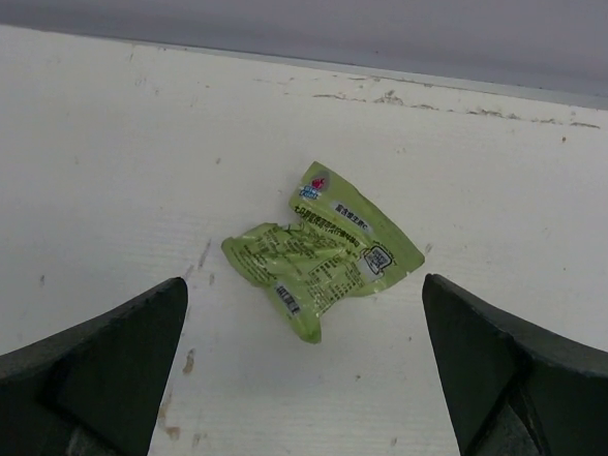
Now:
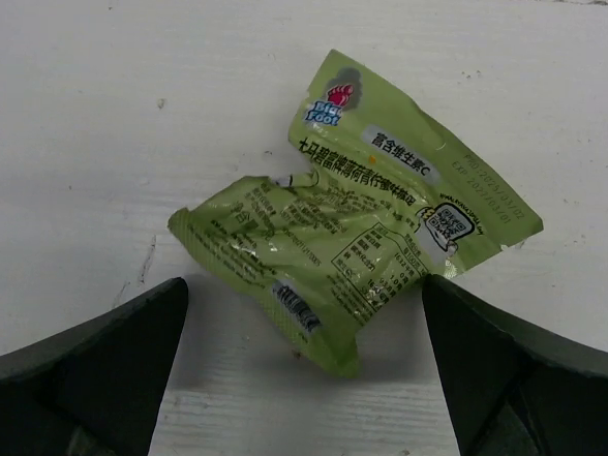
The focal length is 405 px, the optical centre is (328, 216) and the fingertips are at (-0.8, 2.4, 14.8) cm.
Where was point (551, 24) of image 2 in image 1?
[445, 123]
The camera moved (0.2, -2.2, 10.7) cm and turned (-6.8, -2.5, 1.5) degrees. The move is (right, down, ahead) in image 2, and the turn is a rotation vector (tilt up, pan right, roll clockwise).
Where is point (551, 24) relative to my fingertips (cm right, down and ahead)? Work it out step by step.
Match in image 1: (445, 123)
Lens distortion: small
With the camera's turn undone = (445, 123) rotated by (6.8, 2.5, -1.5) degrees = (466, 66)
Parallax in x = 466 - 551 = -85 px
Pixels from centre = 466 - 328 = 138 px
Depth = (focal length · move right - pixels from centre · move ahead) / parallax = (405 · 0.2 - 138 · 10.7) / (-85) = (81 - 1476.6) / (-85) = -1395.6 / (-85) = 16.4 cm
Right of the camera ≈ 9.1 cm
Down from the camera ≈ -8.0 cm
Offset = (right, down, depth) - fingertips = (9.1, -8.0, 16.4) - (-0.8, 2.4, 14.8) = (9.9, -10.4, 1.6) cm
If I closed now, would that point be between the fingertips? no
